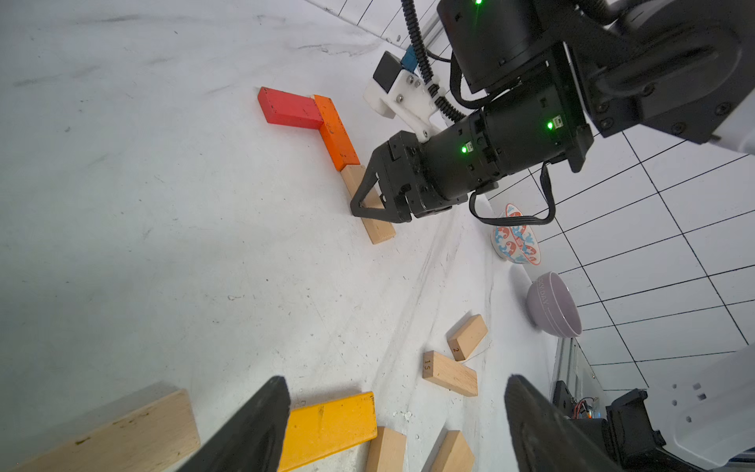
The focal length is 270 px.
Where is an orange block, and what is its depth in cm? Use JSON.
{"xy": [334, 135], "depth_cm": 30.4}
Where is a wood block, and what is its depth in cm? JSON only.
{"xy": [444, 371], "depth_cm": 27.7}
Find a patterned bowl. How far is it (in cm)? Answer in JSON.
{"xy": [515, 244], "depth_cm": 47.5}
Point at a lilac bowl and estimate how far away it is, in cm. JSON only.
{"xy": [551, 307], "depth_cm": 46.0}
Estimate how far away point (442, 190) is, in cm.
23.3
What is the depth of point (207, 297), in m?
0.173
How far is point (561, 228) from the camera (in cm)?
59.3
